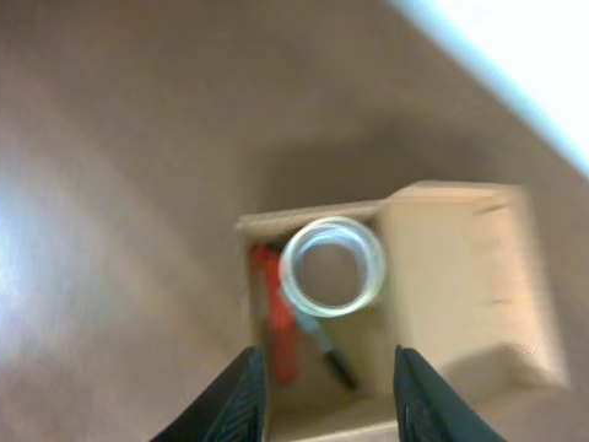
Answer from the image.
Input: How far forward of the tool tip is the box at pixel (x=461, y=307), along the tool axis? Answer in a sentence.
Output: The gripper's remaining advance to be level with the box at pixel (x=461, y=307) is 21.7 cm.
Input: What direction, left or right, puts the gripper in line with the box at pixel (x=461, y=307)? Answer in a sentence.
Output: The box at pixel (x=461, y=307) is positioned to the gripper's right.
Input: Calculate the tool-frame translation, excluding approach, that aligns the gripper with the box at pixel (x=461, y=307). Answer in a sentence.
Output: It's 11.4 cm to the right and 14.5 cm down in the gripper's frame.
